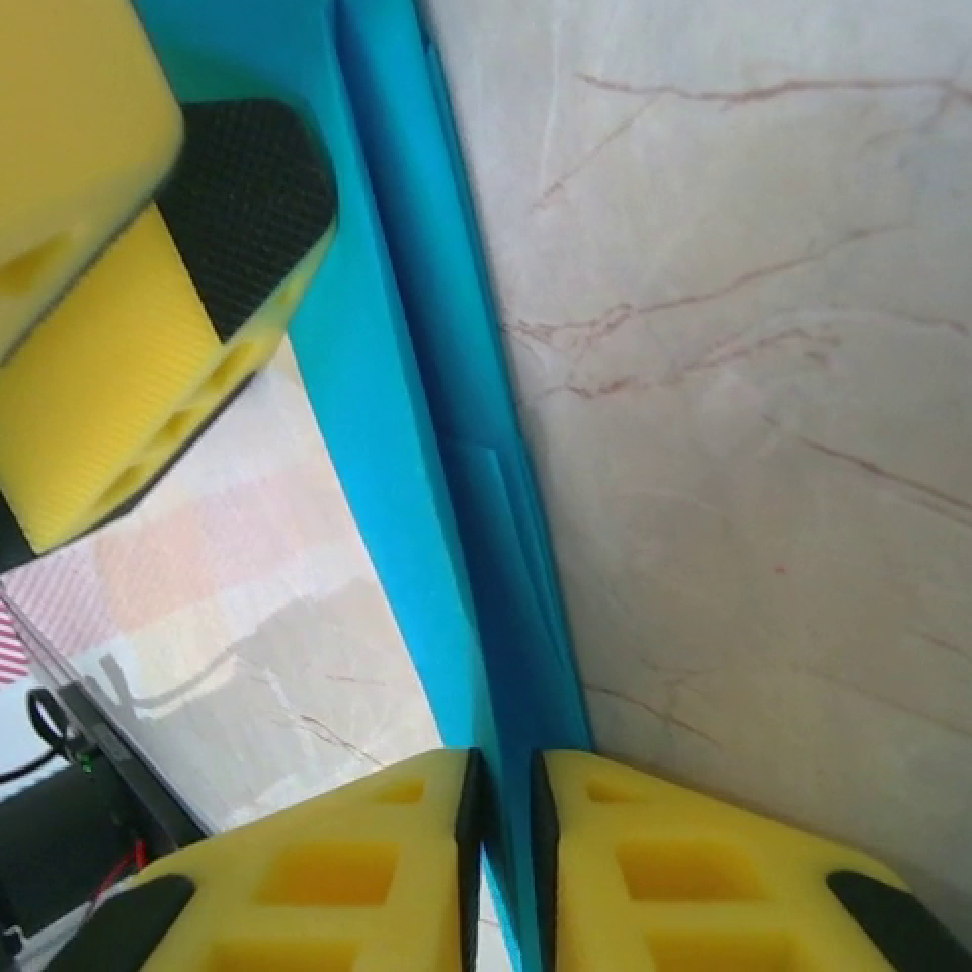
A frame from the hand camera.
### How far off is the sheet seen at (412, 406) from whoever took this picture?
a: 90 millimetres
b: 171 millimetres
a: 90 millimetres

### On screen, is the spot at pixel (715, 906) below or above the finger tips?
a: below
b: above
a: below

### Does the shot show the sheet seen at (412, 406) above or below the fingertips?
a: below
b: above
b: above

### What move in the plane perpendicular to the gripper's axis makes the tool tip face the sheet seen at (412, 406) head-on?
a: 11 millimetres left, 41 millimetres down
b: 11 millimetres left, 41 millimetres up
b: 11 millimetres left, 41 millimetres up

